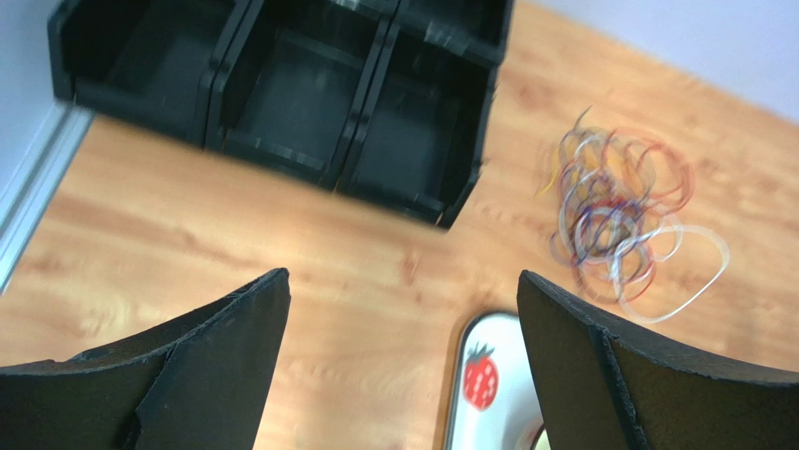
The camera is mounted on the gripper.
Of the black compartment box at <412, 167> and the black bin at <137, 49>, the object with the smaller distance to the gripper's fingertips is the black compartment box.
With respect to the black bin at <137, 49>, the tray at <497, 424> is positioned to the right in the frame.
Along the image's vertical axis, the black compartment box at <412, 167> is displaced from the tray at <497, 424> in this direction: up.
